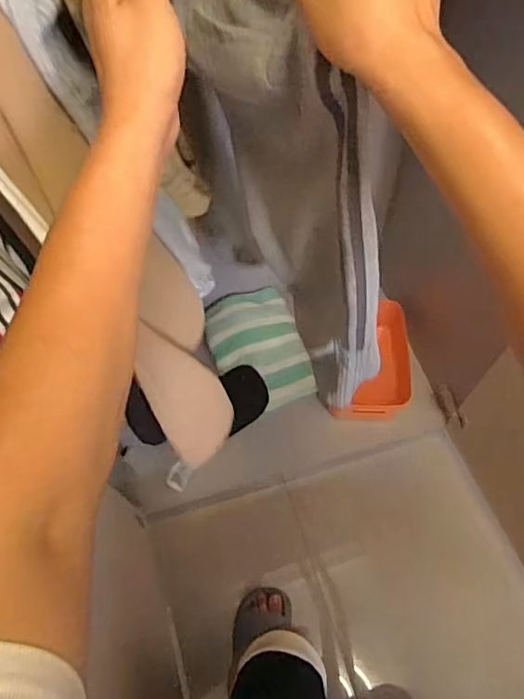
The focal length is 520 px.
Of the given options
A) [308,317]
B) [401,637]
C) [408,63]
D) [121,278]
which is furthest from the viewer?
[401,637]

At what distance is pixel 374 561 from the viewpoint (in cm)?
169.2

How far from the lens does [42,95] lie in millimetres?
368

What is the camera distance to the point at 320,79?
1.166 feet

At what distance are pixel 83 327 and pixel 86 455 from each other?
0.251ft

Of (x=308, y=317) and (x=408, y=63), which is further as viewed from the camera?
(x=308, y=317)

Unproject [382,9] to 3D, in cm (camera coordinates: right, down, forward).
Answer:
(6.4, -18.2, 27.7)

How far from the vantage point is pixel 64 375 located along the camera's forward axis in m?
0.297

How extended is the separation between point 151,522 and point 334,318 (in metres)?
0.849

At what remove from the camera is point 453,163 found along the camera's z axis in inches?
10.80

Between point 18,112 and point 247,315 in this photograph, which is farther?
point 247,315

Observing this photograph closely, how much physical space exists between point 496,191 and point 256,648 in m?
0.734

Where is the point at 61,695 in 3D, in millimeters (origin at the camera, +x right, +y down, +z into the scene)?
(-91, 157, 235)

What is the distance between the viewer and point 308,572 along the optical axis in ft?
5.748

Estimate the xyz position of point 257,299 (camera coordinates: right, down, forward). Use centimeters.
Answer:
(-1.2, -13.8, 143.8)

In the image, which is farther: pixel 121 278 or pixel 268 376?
pixel 268 376

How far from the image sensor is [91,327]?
30.8 centimetres

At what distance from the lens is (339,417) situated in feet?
4.617

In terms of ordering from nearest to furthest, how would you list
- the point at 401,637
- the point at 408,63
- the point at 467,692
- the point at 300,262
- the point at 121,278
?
the point at 408,63 < the point at 121,278 < the point at 300,262 < the point at 467,692 < the point at 401,637

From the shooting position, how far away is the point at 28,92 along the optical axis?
0.361m

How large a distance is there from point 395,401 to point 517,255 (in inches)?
44.28

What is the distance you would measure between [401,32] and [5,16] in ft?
0.822

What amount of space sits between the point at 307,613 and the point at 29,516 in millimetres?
1604
